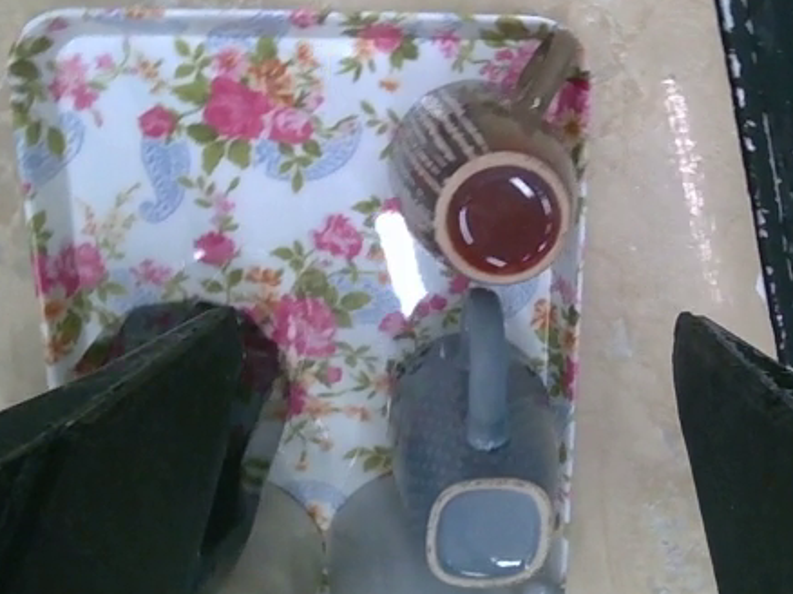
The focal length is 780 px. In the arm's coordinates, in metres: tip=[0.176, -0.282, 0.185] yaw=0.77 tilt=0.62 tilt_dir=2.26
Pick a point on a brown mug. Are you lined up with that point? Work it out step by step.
Brown mug: pixel (484, 174)
Going straight down, the gripper lands at: (452, 223)
Offset right in the image: about 0.010 m
Offset up in the image: about 0.014 m
Image right, in the arm's axes = (cos(yaw), sin(yaw)) = (cos(0.77), sin(0.77)) = (0.718, 0.696)
Image up, in the arm's axes = (-sin(yaw), cos(yaw)) = (-0.696, 0.718)
Move = offset right * image right + offset up * image up = 0.010 * (0.718, 0.696) + 0.014 * (-0.696, 0.718) = (-0.003, 0.017) m
New position = tip + move = (0.176, -0.282) + (-0.003, 0.017) = (0.173, -0.265) m
Length of the move = sqrt((-0.003)^2 + 0.017^2) = 0.017 m
Lined up (within 0.02 m)? 0.017 < 0.02, so yes
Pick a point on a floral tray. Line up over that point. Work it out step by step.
Floral tray: pixel (207, 120)
Going straight down, the gripper lands at: (452, 223)
Offset right in the image: about -0.094 m
Offset up in the image: about 0.020 m
Image right, in the arm's axes = (cos(yaw), sin(yaw)) = (cos(0.77), sin(0.77)) = (0.718, 0.696)
Image up, in the arm's axes = (-sin(yaw), cos(yaw)) = (-0.696, 0.718)
Move = offset right * image right + offset up * image up = -0.094 * (0.718, 0.696) + 0.020 * (-0.696, 0.718) = (-0.081, -0.051) m
New position = tip + move = (0.176, -0.282) + (-0.081, -0.051) = (0.095, -0.333) m
Length of the move = sqrt((-0.081)^2 + (-0.051)^2) = 0.096 m
Already lined up (within 0.02 m)? 0.096 >= 0.02, so no
